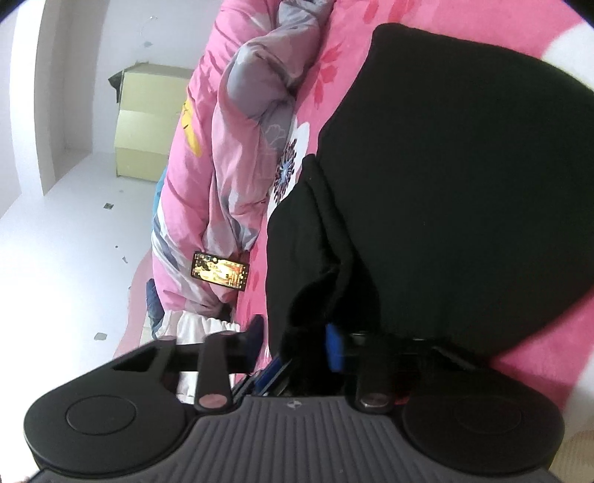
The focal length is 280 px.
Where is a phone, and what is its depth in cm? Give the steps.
Location: (211, 269)
Endpoints: (216, 284), (223, 258)
Size in the image = sqrt((223 - 216)**2 + (284 - 258)**2) = 27 px
Physical size ~ 7.0 cm
Distance from the camera = focal length * physical size / size in the image = 280 * 7.0 / 27 = 72.6 cm
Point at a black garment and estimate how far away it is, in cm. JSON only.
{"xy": [440, 212], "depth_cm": 11.8}
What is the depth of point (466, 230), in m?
0.102
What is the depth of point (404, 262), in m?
0.137
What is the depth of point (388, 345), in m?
0.082
